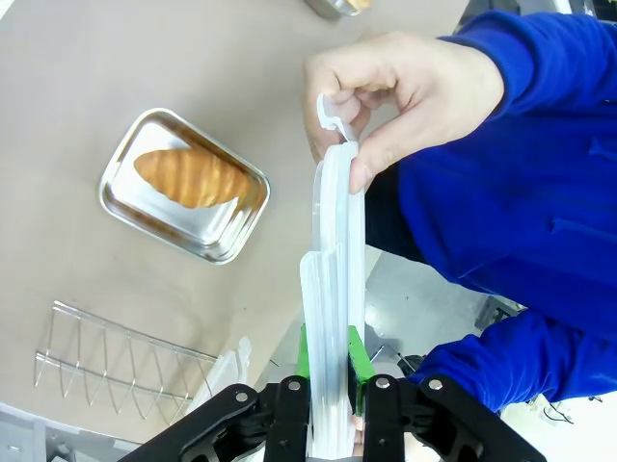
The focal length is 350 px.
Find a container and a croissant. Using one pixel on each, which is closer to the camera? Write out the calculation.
Container: at (213, 233), depth ≈ 45.9 cm
Croissant: at (194, 177), depth ≈ 37.9 cm
Compare the depths: 37.9 < 45.9
Closer: croissant
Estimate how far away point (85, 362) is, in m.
0.397
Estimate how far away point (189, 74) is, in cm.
37.9
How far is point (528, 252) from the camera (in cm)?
38.5
